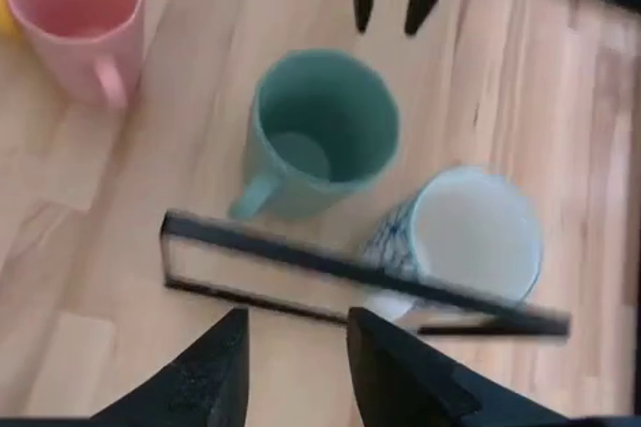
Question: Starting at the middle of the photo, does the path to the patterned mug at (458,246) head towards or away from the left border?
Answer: away from

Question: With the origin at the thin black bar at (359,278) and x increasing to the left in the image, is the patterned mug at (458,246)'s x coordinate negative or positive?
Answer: negative

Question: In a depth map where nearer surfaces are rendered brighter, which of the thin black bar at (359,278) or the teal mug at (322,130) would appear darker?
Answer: the teal mug

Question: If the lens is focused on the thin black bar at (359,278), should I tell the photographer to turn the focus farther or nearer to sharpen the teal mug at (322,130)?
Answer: farther

